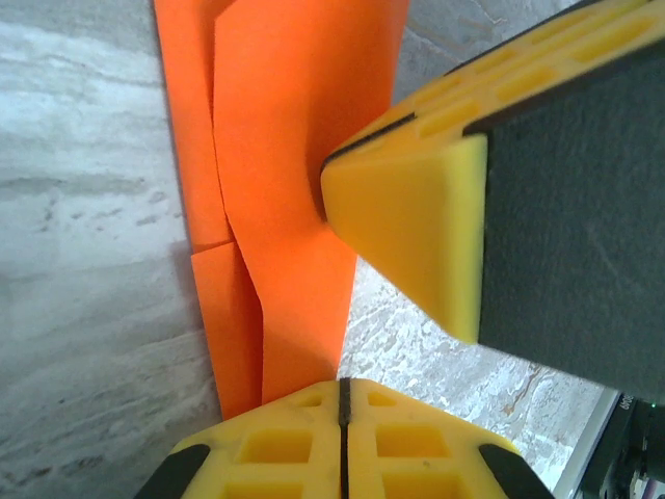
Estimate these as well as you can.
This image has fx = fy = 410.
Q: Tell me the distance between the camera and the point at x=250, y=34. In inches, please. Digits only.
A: 2.9
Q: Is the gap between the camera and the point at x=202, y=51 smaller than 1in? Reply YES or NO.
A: NO
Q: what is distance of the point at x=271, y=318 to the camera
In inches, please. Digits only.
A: 3.2
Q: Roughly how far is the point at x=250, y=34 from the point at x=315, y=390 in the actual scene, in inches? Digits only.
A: 2.7
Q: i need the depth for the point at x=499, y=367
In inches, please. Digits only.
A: 6.3
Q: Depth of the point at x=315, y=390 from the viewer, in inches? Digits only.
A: 3.2
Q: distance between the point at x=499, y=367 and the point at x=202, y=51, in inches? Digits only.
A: 5.8
